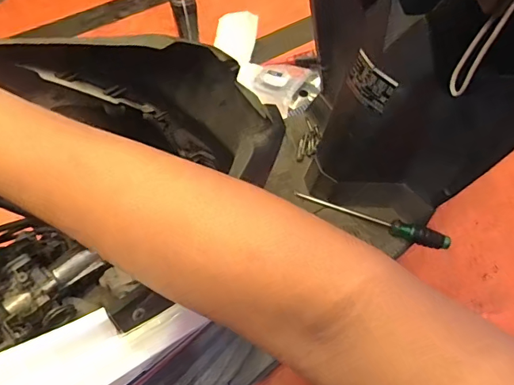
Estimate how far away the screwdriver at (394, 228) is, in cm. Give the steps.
Edge pixels: (297, 197), (449, 237)
Real size parallel to the image plane ≈ 28.3 cm
Size in pixels = √((449 - 297)² + (237 - 197)²) = 157 px
Focal length ≈ 420 px
Distance from the camera = focal length · real size / size in pixels = 420 · 28.3 / 157 = 75.7 cm
